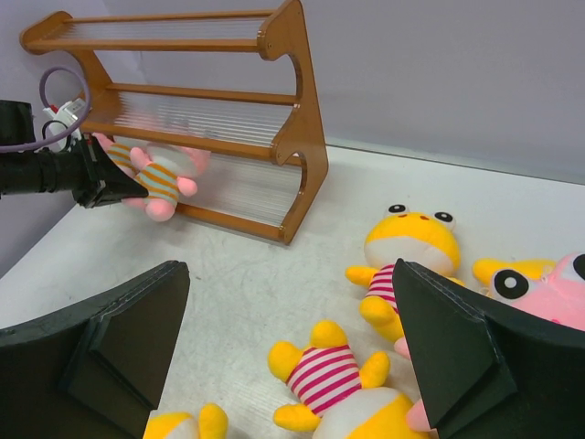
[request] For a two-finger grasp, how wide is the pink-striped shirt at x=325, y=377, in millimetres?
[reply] 76
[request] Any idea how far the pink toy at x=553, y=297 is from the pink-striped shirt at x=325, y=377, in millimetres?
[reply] 225
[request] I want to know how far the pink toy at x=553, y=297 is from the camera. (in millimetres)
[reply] 305
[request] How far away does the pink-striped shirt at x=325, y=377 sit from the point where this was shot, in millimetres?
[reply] 379
